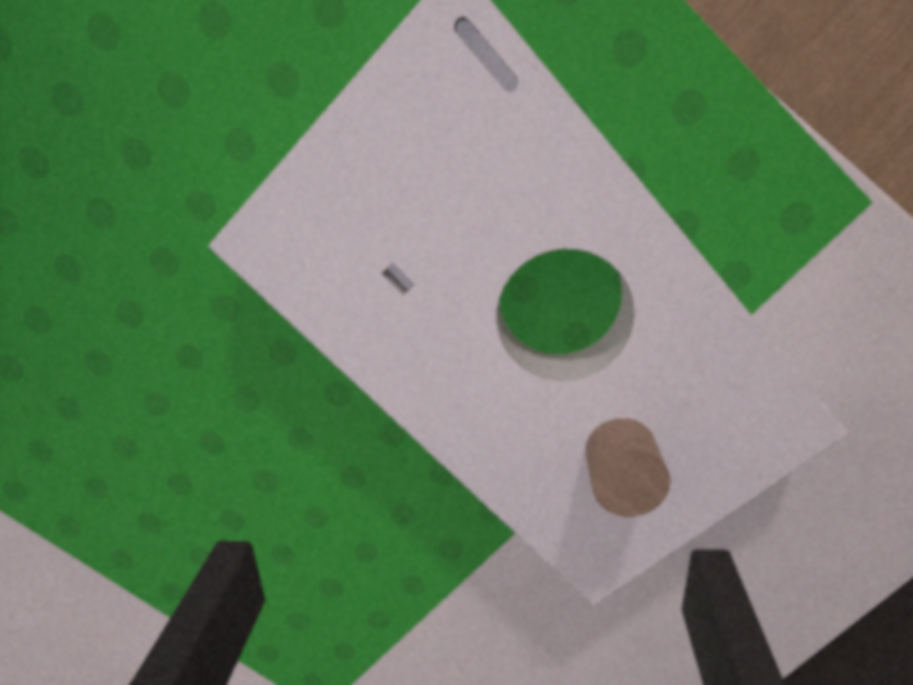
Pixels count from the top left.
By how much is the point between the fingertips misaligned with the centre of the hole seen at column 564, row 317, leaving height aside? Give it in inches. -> 1.7
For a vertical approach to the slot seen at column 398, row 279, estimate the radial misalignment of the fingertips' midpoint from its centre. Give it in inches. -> 2.1
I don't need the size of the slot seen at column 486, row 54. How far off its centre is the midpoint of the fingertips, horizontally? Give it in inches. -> 4.0
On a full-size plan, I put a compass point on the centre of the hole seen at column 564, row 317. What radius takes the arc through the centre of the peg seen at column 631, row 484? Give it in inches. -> 1.8
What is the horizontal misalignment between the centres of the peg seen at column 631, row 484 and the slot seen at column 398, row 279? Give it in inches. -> 3.2
